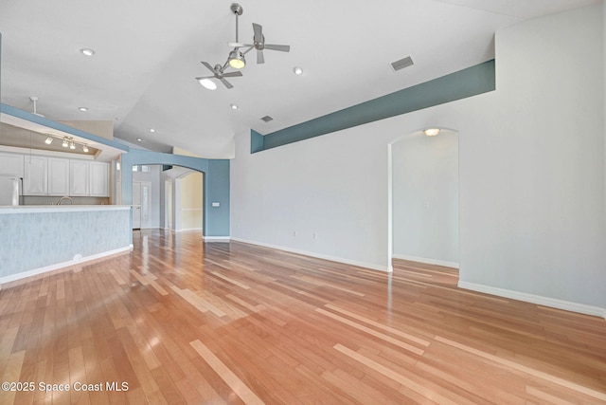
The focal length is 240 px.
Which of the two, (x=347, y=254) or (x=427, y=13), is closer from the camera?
(x=427, y=13)

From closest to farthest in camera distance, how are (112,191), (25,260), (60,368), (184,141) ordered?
1. (60,368)
2. (25,260)
3. (112,191)
4. (184,141)

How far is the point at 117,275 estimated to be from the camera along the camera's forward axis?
3953 mm

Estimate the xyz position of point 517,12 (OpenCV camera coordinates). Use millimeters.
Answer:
(2567, -2267, 2828)

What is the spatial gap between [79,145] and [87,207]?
113 inches

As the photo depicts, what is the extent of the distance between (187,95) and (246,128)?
1.80 meters

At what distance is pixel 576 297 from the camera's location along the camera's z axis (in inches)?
103

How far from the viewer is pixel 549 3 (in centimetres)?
267

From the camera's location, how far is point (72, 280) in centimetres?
368

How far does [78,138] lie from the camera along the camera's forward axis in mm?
4930

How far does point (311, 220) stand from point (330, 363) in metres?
3.84

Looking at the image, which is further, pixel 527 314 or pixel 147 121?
pixel 147 121

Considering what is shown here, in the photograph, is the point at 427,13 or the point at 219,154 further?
the point at 219,154

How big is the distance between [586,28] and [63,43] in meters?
6.81

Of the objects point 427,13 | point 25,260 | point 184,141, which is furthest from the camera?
point 184,141

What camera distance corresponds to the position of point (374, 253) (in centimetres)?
435

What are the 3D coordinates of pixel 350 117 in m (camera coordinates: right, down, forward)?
(1.02, -1.82, 5.05)

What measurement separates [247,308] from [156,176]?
1129 cm

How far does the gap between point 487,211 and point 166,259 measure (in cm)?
587

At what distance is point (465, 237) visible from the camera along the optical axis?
3.35 metres

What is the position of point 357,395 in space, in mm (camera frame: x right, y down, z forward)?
(328, 1162, 1422)

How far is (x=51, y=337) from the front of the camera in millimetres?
2053

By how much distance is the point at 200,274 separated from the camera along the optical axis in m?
3.96
